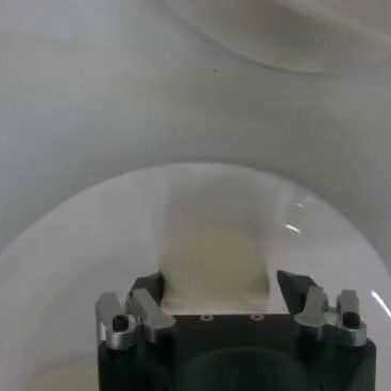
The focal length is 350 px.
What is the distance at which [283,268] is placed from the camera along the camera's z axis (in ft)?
0.801

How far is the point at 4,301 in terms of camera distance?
0.208m

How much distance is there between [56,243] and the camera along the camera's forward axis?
212 millimetres

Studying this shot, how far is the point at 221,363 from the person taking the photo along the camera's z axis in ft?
0.424

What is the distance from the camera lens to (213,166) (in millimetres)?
220

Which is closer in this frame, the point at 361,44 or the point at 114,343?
the point at 114,343

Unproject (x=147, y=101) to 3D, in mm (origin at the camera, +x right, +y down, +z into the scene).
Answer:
(-33, -64, 242)

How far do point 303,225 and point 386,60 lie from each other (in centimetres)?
15.5

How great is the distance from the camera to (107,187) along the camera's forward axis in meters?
0.209

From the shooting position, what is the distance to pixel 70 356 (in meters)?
0.222

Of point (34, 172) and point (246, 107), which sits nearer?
point (34, 172)

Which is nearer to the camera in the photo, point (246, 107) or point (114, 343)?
point (114, 343)

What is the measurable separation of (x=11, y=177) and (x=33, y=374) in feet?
0.408

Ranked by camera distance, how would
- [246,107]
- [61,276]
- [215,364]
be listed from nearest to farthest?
[215,364], [61,276], [246,107]

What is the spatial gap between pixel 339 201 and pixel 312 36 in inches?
4.99

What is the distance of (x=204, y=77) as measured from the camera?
249mm

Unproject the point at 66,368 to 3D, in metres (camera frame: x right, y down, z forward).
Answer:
(-0.082, 0.109, 0.221)

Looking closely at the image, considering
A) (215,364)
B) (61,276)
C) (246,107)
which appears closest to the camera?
(215,364)

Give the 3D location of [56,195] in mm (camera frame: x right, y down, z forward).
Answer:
(-90, 0, 230)

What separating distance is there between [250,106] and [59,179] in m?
0.142

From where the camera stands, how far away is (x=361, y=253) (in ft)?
0.792

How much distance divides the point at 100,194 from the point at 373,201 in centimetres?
20.5

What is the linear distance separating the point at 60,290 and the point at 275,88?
0.203 m
